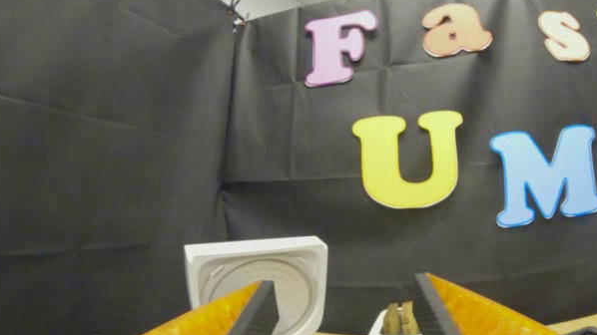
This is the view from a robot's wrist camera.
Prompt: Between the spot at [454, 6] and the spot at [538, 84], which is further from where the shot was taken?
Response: spot at [454, 6]

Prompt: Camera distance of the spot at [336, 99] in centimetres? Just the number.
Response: 111.3

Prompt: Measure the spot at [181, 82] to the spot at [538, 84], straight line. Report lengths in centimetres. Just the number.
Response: 127.2

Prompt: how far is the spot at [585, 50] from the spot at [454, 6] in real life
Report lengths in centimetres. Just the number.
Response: 54.2

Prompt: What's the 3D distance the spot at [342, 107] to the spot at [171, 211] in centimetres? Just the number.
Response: 73.0

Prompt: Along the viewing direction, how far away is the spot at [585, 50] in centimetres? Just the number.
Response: 68.8

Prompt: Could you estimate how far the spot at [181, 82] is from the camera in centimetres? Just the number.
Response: 112.4

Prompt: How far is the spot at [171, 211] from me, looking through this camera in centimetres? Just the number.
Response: 102.9

